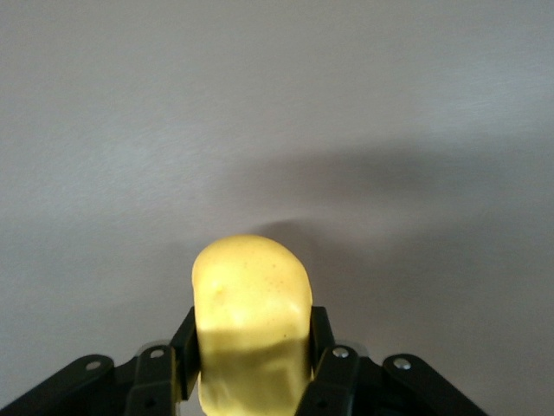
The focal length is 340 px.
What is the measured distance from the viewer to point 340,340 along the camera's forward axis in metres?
0.206

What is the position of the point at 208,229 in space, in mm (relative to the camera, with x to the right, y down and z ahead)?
(-43, 10, 200)

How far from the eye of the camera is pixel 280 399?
132 millimetres

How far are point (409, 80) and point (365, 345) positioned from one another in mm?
159

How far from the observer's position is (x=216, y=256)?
14.1 centimetres

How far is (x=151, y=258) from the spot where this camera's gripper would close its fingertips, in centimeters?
8.5

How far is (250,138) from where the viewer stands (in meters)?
0.194

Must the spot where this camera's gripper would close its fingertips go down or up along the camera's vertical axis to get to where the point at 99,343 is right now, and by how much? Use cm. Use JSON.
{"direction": "down", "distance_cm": 2.1}

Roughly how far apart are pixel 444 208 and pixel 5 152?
10.31 inches

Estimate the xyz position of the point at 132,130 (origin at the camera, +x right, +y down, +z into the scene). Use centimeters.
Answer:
(-8.6, -4.7, 19.5)

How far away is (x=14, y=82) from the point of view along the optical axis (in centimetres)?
19.3

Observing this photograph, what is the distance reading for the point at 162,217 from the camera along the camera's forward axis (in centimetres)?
20.0

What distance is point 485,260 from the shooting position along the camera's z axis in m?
0.199

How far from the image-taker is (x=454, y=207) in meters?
0.196

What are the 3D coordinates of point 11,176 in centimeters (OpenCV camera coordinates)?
(-16.1, -2.1, 19.9)

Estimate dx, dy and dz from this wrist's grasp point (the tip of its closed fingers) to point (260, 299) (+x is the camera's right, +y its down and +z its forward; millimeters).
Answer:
(3, -28, -32)

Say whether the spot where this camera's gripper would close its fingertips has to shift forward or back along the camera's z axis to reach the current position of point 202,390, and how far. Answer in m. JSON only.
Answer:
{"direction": "back", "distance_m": 0.028}

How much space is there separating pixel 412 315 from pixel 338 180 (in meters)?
0.094

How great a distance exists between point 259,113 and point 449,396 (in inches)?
6.25

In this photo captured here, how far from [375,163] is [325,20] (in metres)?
0.085

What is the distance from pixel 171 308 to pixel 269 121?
0.418 feet

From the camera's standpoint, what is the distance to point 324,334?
0.432ft
